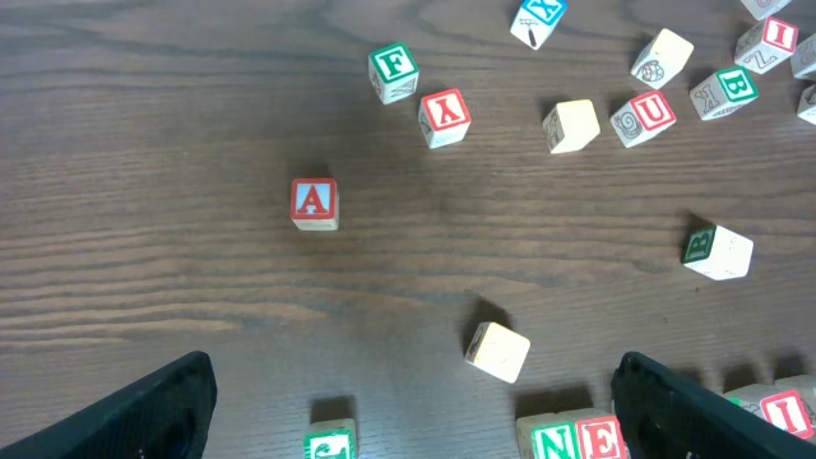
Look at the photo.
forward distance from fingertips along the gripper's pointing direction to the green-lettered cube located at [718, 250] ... 19.5 centimeters
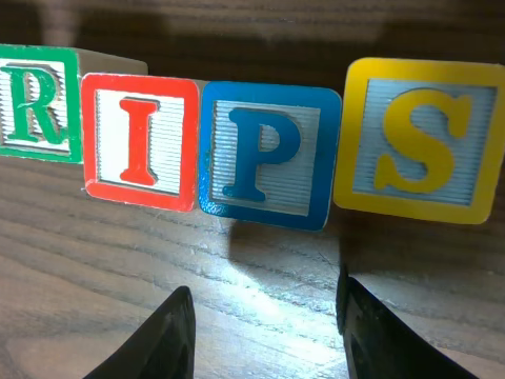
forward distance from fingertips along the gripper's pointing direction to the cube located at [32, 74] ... 1.5 centimeters
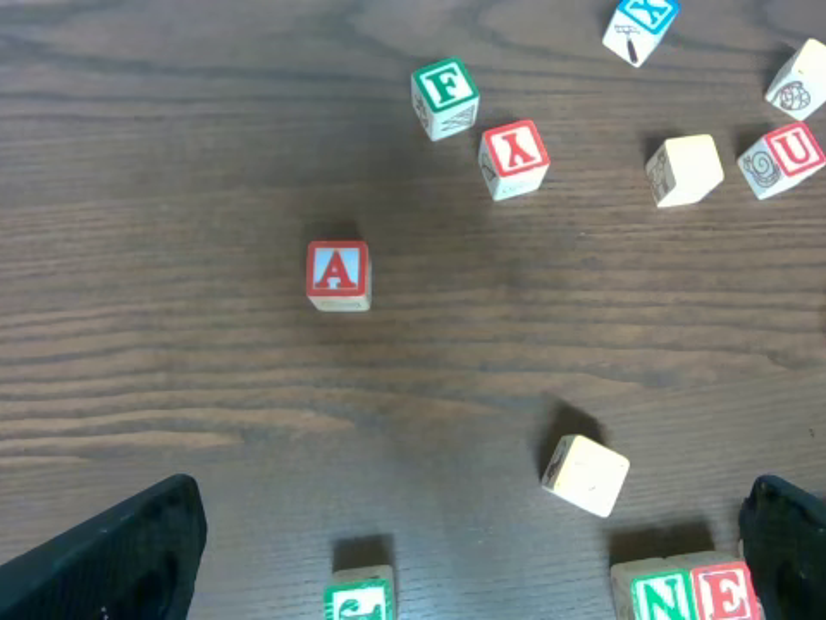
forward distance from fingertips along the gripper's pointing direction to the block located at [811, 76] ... 30.0 centimeters
